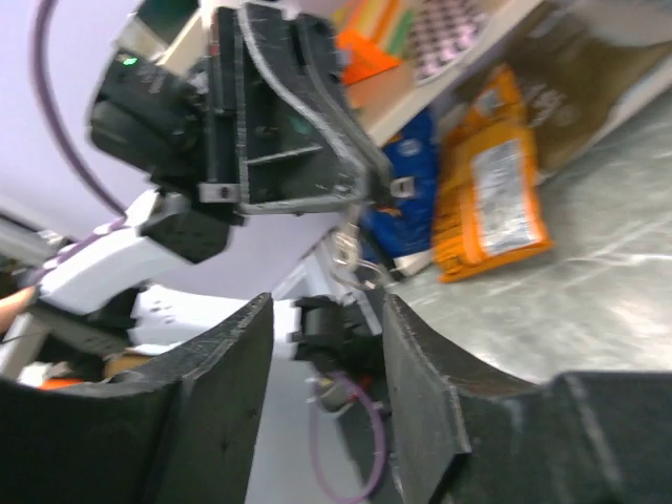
Question: What's the depth of pixel (x=632, y=17) in this frame?
Answer: about 53 cm

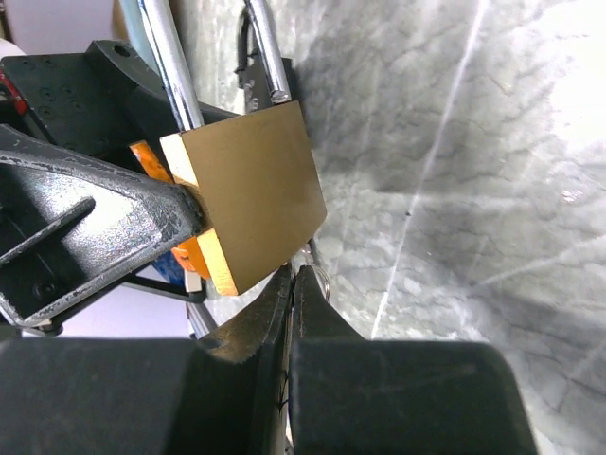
Question: What's the depth of pixel (x=204, y=161) in this frame?
Answer: about 11 cm

